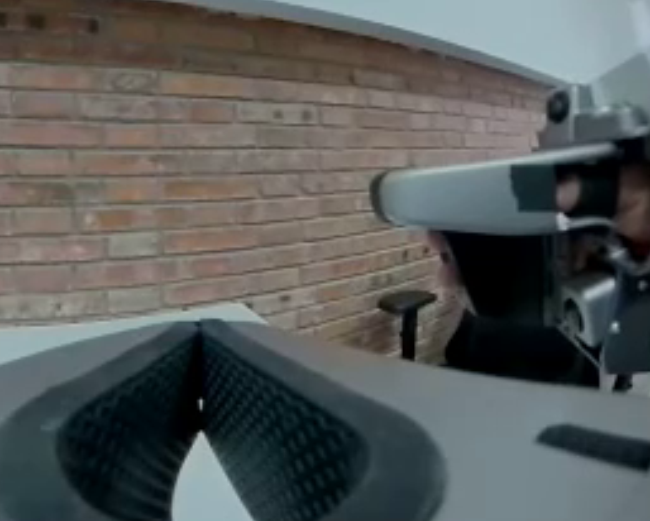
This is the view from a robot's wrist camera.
pixel [54, 120] observed depth: 0.542 m.
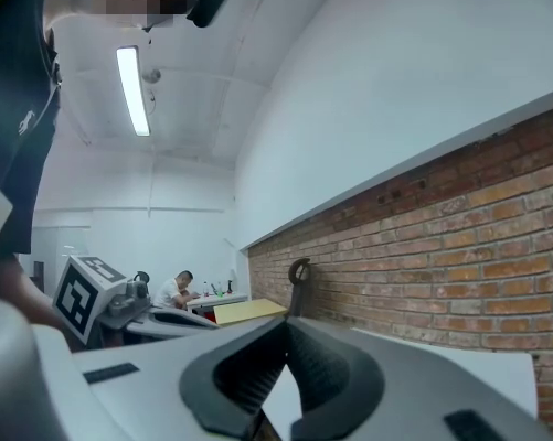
pixel [371, 241] observed depth: 0.680 m.
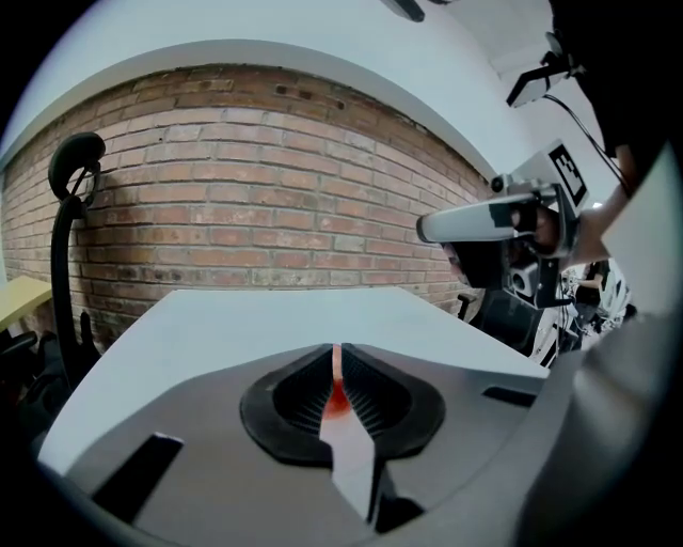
pixel [451, 275] observed depth: 0.810 m.
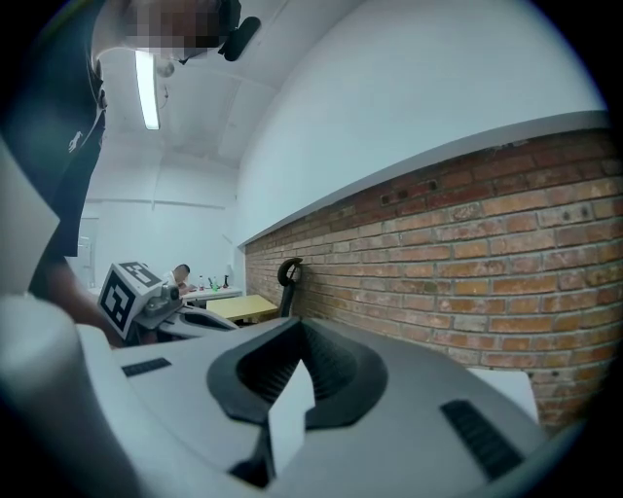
pixel [178, 302] observed depth: 0.171 m.
